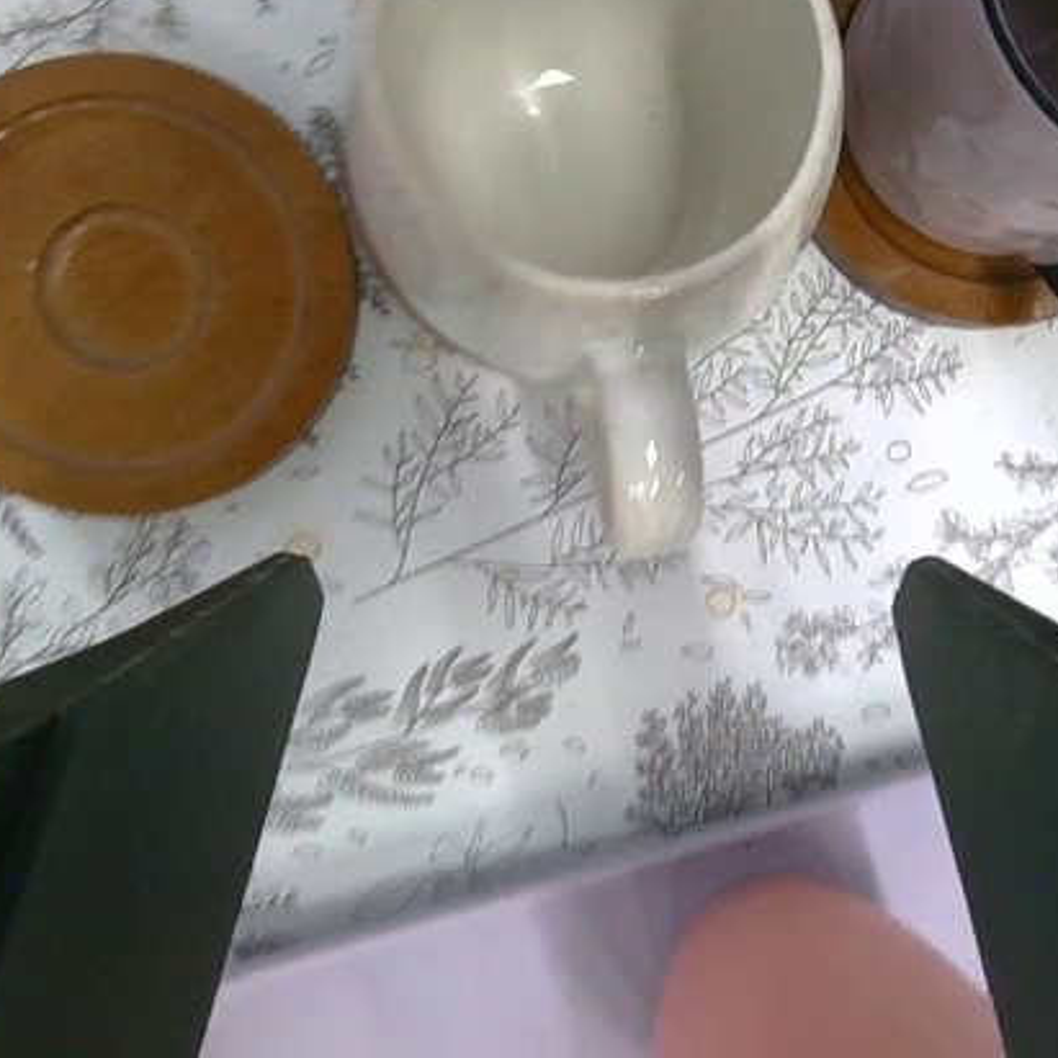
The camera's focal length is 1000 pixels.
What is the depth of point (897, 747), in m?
0.267
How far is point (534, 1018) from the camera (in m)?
0.255
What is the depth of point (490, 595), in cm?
25.5
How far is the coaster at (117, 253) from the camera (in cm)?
23.5
